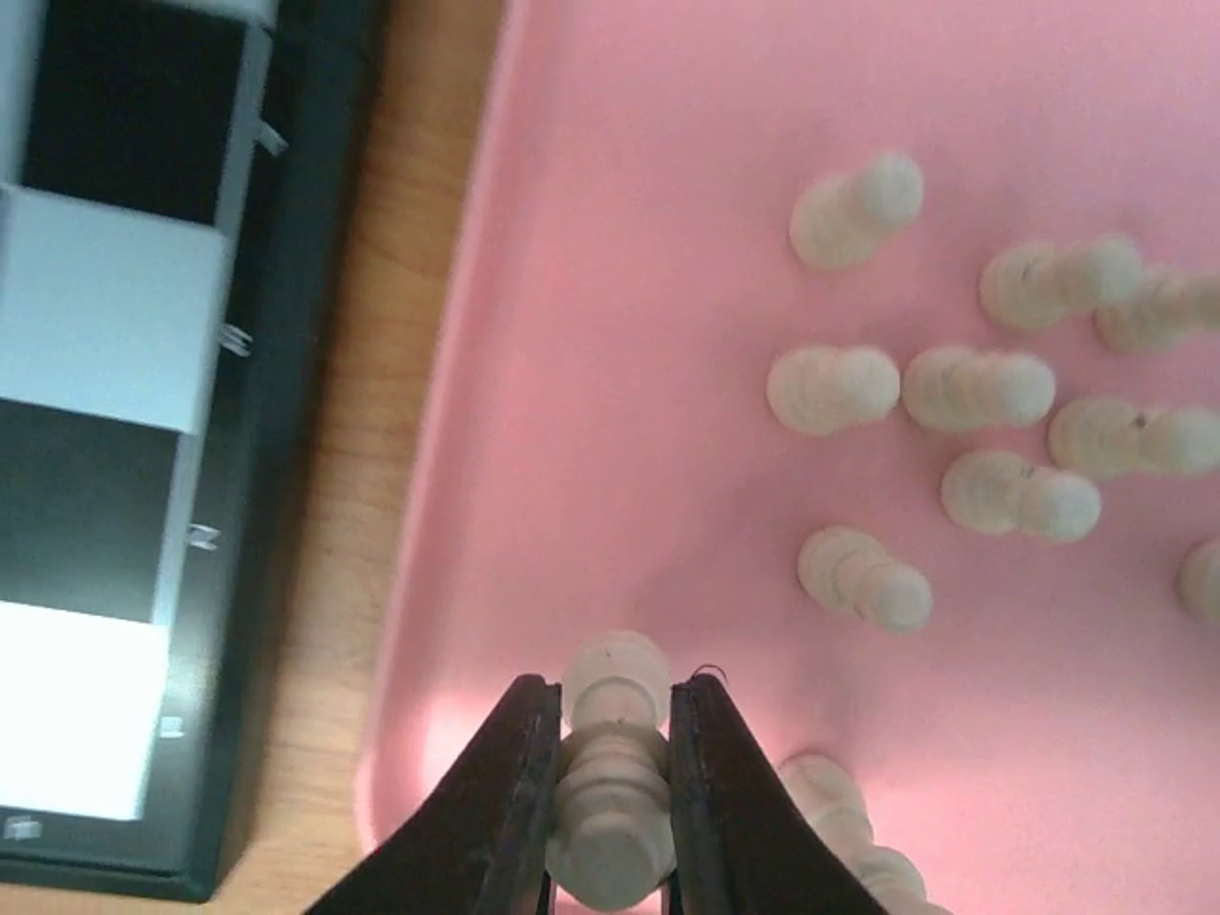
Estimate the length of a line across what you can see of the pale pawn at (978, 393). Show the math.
Real span ~ 1.2 cm
Edge pixels: (978, 353), (978, 427)
Span in pixels = 427 - 353 = 74 px
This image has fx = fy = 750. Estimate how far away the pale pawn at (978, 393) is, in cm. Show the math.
Depth = focal length * real span / span in pixels = 750 * 1.2 / 74 = 12.2 cm
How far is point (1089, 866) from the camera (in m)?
0.152
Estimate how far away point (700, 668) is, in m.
0.140
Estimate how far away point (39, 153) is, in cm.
11.1
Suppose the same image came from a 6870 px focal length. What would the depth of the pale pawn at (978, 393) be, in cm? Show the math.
Depth = focal length * real span / span in pixels = 6870 * 1.2 / 74 = 111.4 cm
